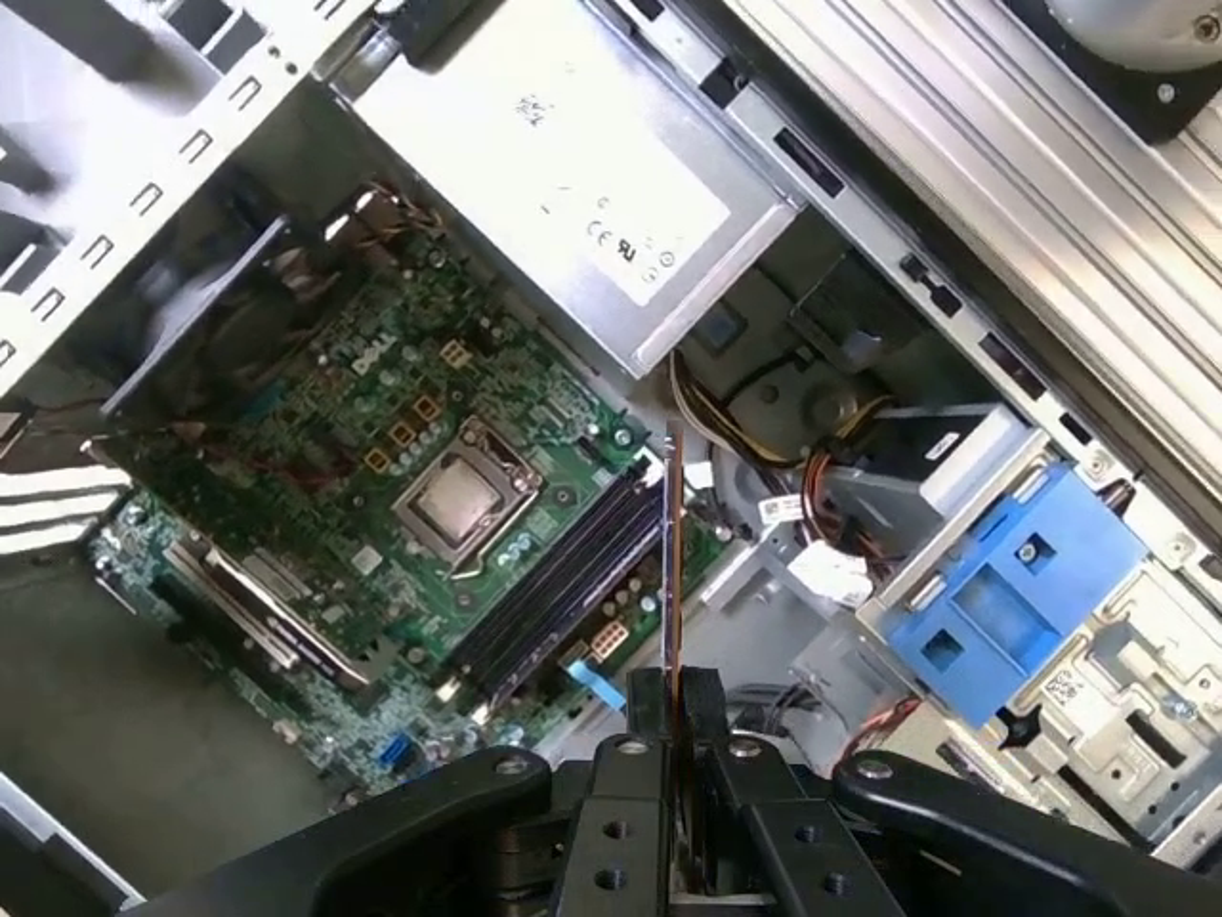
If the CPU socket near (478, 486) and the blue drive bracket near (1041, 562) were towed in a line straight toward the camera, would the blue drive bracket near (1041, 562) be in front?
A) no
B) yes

B)

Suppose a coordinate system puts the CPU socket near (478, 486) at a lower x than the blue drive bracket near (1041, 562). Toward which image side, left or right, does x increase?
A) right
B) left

A)

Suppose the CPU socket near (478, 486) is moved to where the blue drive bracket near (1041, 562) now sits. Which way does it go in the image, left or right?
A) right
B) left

A)

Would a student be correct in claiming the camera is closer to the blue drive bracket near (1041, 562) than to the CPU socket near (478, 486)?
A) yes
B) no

A)

